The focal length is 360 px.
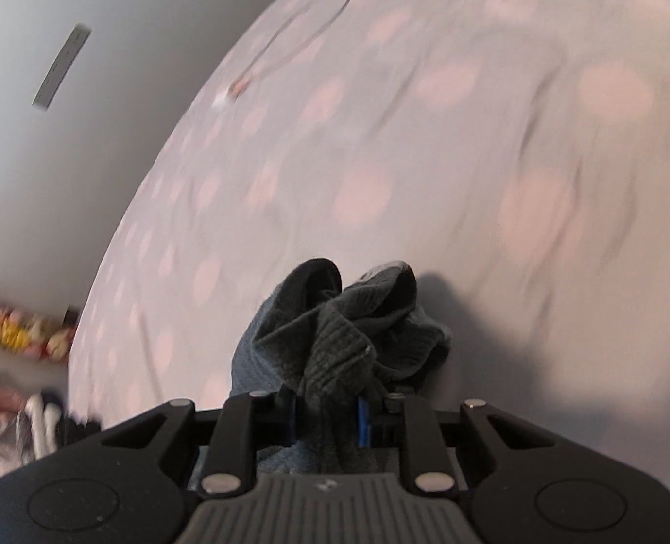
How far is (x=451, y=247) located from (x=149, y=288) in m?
0.60

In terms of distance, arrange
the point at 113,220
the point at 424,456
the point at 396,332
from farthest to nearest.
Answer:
the point at 113,220, the point at 396,332, the point at 424,456

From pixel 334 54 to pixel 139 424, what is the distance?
22.18 inches

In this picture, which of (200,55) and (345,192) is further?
(200,55)

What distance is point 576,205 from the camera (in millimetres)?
219

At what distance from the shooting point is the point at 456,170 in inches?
11.65

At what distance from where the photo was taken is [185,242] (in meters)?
0.60

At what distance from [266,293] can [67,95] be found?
65.51 inches

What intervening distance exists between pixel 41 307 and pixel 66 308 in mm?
182

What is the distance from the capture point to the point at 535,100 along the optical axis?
0.26 metres

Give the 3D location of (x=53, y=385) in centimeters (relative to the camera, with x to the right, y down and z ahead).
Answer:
(-172.5, 66.8, 164.8)

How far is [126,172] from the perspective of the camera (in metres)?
1.57

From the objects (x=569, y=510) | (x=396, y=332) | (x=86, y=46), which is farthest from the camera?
(x=86, y=46)

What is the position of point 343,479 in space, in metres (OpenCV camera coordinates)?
(0.002, 0.037, 0.057)

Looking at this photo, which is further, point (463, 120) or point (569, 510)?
point (463, 120)

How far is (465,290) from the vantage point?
25.9 centimetres

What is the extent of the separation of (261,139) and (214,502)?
556 millimetres

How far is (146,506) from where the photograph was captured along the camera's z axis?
0.04 m

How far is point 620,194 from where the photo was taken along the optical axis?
7.74 inches

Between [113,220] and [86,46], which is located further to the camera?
[113,220]

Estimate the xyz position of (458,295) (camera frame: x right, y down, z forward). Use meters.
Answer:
(0.093, 0.017, 0.263)

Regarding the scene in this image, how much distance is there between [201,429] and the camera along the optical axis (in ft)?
0.27

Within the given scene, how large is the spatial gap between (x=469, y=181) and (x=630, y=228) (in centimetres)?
14.0
